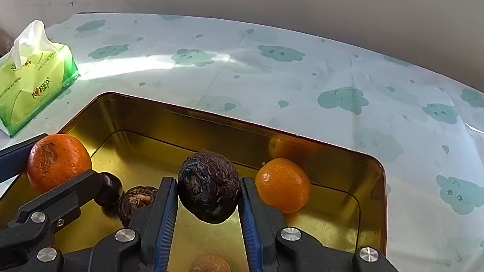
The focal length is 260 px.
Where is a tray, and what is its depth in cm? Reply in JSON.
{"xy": [141, 140], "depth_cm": 24.0}
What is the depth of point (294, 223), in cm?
17.2
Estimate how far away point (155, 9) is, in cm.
67.5
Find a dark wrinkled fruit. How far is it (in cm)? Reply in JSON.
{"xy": [207, 179], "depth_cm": 10.6}
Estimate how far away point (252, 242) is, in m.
0.08
